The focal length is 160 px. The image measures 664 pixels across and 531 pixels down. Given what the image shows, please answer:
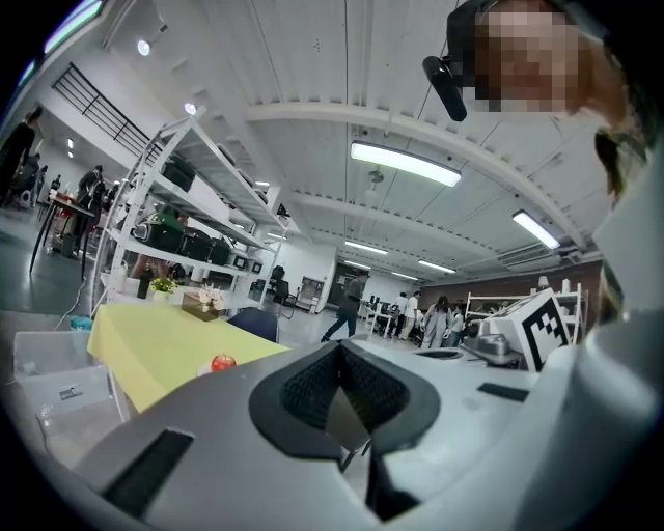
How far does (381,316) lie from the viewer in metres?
5.05

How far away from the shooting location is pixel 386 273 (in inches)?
213.60

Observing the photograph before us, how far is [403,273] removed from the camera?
5.25 metres

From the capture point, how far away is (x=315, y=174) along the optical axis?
2541 millimetres

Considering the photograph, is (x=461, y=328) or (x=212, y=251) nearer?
(x=212, y=251)

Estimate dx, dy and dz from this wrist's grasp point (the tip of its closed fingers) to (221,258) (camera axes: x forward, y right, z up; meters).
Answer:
(1.324, -1.192, 0.114)

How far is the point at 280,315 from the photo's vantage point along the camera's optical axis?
13.320 feet

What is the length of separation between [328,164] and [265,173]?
3.754 ft

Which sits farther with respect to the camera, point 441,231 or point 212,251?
point 441,231

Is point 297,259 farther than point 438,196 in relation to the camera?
Yes

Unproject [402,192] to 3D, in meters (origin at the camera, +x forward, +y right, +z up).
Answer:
(2.316, 1.104, 1.185)

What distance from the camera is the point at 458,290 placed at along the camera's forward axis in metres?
4.27

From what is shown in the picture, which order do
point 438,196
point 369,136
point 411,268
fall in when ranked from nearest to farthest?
point 369,136
point 438,196
point 411,268

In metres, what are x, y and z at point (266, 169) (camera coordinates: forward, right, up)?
(2.277, -1.151, 1.603)

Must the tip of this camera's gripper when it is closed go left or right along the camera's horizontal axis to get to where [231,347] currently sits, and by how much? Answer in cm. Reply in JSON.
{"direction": "left", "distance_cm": 47.3}

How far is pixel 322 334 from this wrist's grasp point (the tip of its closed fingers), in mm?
3901

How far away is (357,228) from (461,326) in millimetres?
3620

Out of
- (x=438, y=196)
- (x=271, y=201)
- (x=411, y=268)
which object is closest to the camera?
(x=438, y=196)

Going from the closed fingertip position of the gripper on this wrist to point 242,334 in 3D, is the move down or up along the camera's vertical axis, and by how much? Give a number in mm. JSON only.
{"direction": "down", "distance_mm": 335}

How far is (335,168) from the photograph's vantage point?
2.26m

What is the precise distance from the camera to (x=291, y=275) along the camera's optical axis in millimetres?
5708

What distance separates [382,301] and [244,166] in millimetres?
6422

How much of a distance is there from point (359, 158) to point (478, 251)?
10.844 feet

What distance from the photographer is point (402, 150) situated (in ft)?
4.20

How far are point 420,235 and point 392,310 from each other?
104.57 inches

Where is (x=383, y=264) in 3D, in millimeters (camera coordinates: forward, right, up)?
(5365, 1718, -16)

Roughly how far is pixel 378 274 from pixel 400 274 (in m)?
0.81
